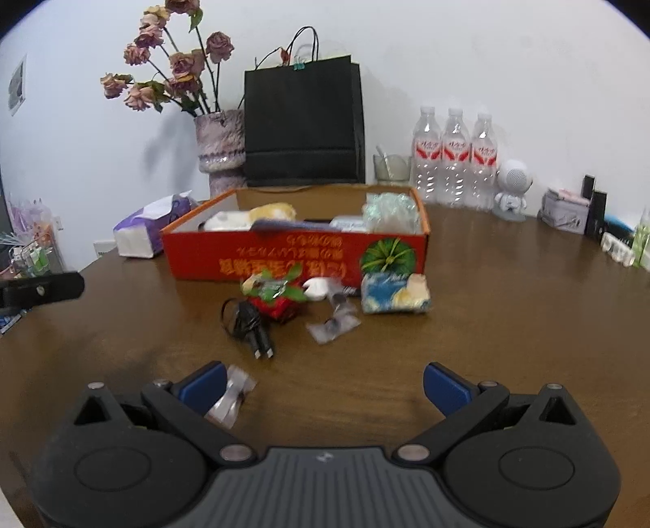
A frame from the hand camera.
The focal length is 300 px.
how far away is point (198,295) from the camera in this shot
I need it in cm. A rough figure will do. about 35 cm
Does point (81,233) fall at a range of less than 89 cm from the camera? no
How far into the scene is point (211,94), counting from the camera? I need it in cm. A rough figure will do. about 61 cm
